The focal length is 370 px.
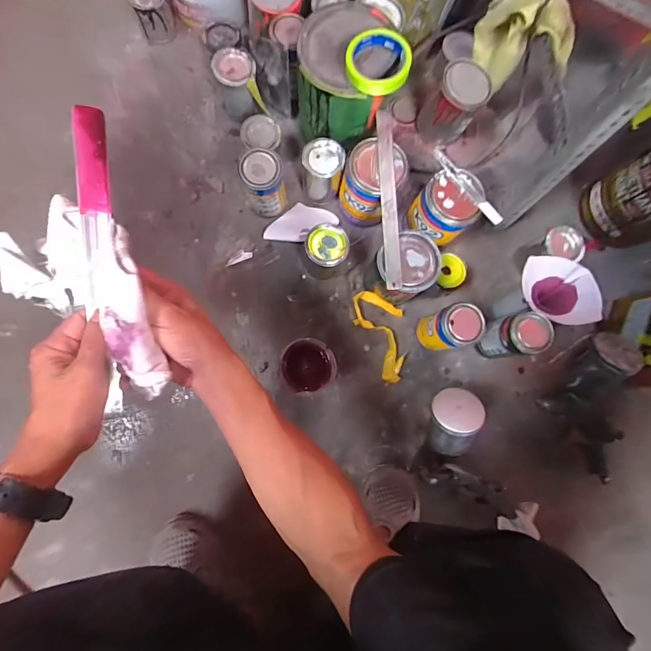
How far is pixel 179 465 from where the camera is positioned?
64.5cm

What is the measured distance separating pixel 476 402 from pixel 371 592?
0.35 m

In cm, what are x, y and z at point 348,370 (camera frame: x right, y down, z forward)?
(4.3, 8.4, 69.8)

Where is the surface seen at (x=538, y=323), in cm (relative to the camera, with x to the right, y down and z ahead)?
(33.9, -0.4, 59.5)

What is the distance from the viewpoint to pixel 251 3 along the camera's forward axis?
0.67 metres

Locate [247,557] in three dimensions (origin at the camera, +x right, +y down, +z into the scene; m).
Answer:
(-0.130, 0.386, 0.625)

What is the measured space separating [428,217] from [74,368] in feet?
1.78

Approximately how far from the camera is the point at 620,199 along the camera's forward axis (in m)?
0.62

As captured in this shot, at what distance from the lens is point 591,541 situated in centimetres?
68.8

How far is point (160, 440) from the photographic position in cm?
64.2

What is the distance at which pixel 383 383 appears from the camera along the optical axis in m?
0.69

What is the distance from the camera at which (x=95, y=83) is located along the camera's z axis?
738mm

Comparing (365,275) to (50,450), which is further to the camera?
(365,275)

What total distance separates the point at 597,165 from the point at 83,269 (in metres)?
0.83

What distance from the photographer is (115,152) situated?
2.328 feet

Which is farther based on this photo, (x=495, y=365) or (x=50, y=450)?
(x=495, y=365)

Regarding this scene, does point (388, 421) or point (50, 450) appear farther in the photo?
point (388, 421)

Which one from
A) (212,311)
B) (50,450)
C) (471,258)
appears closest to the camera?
(50,450)

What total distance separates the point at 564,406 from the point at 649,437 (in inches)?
4.77

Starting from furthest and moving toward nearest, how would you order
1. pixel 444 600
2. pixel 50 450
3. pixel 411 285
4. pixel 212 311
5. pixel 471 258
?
pixel 471 258 > pixel 212 311 > pixel 411 285 > pixel 50 450 > pixel 444 600

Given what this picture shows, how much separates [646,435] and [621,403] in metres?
0.07

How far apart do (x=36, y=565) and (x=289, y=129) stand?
0.88 meters

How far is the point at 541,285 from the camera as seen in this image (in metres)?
0.62
